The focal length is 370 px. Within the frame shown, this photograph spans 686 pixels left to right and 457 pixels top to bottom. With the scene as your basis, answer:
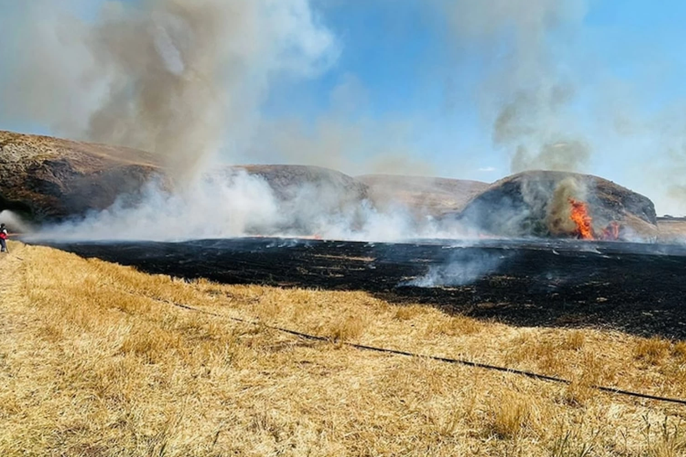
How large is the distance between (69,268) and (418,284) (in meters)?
20.3

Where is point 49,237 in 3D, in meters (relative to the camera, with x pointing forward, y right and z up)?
(66.86, -51.67, -1.73)

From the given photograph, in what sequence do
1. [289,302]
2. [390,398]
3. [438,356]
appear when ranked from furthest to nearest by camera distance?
[289,302]
[438,356]
[390,398]

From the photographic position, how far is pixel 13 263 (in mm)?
21092

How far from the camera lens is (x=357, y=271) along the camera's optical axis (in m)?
27.8

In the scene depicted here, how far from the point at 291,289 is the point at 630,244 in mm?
84246

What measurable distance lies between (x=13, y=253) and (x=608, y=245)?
88.9m

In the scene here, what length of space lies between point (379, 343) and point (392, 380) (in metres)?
3.02

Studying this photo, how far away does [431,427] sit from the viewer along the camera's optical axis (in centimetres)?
570

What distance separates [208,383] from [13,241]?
5327cm

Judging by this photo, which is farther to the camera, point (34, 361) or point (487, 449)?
point (34, 361)

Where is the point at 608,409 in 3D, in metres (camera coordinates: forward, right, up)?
(6.20, 4.59, -3.14)

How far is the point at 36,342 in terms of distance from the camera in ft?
27.2

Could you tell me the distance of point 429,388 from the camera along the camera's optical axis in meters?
7.21

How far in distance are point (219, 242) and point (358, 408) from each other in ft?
183

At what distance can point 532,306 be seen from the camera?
54.2 feet

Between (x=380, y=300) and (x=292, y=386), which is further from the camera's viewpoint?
(x=380, y=300)

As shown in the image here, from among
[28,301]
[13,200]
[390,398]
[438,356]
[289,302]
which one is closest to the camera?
[390,398]

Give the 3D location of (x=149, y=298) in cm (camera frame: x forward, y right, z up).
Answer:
(1527, -783, -289)

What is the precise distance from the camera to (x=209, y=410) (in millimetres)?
6024

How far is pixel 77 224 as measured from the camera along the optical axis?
268ft

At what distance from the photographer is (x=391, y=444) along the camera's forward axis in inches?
204

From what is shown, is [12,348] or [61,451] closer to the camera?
[61,451]
